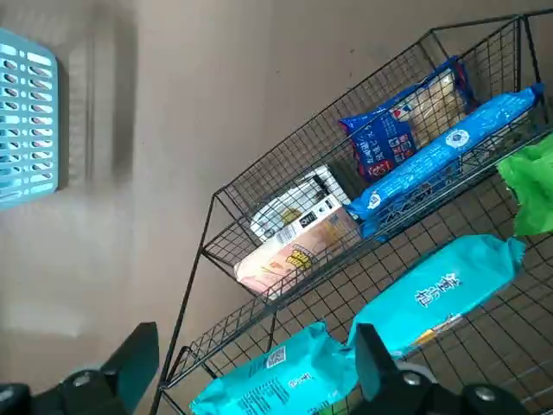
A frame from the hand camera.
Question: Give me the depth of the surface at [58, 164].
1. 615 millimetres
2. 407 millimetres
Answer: 1. 615 millimetres

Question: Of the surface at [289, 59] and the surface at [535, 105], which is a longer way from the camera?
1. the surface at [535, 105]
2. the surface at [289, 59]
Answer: 2. the surface at [289, 59]

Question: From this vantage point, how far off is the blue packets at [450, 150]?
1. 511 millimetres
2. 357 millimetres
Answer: 2. 357 millimetres

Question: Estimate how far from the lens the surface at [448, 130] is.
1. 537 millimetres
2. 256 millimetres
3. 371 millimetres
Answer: 3. 371 millimetres

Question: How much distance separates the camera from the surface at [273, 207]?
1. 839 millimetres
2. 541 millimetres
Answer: 2. 541 millimetres

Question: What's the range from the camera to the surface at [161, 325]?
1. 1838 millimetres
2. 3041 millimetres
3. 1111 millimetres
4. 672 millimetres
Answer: 4. 672 millimetres

